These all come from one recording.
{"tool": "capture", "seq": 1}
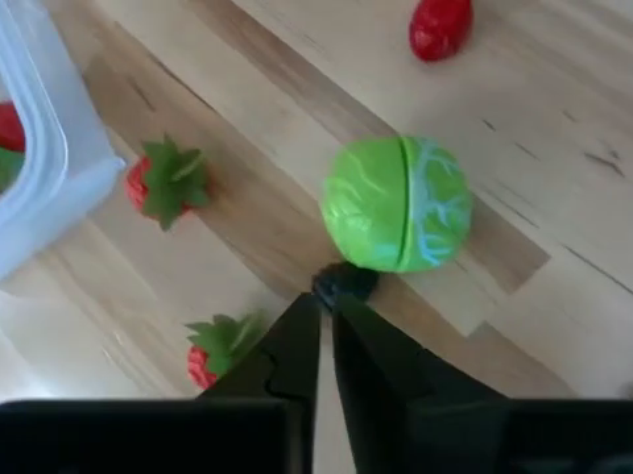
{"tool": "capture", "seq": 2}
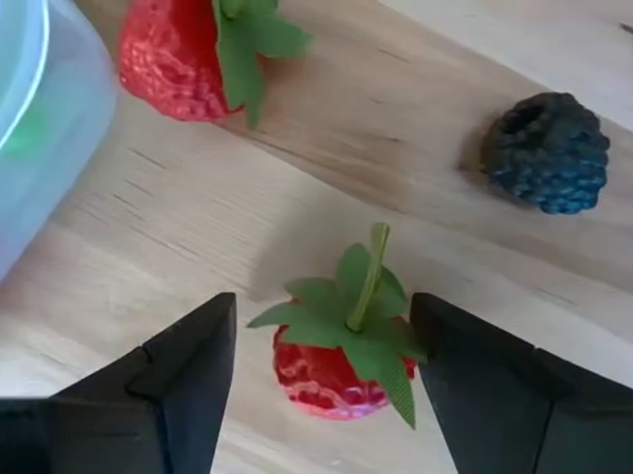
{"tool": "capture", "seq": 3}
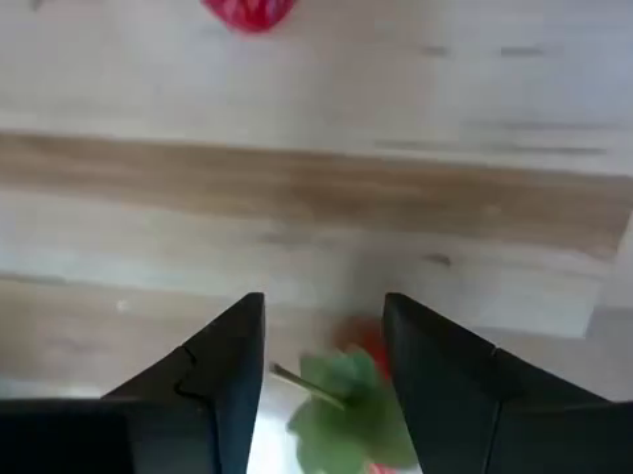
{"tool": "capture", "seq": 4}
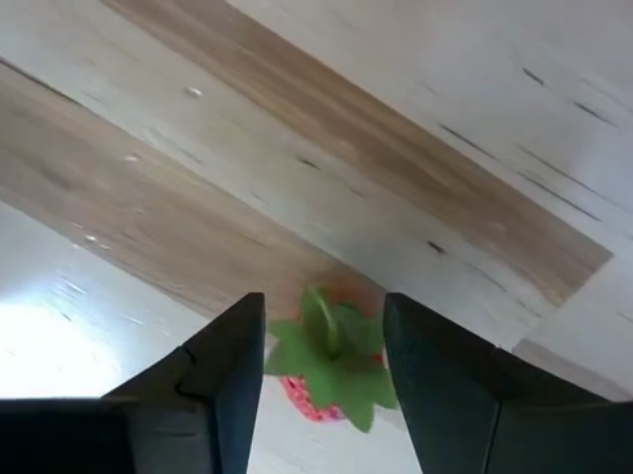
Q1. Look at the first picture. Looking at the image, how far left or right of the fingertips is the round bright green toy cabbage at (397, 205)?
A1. Right 2.3 cm.

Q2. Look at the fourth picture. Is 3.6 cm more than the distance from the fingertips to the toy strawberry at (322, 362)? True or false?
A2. True.

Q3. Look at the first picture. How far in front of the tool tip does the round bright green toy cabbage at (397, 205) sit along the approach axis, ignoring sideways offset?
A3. 3.6 cm.

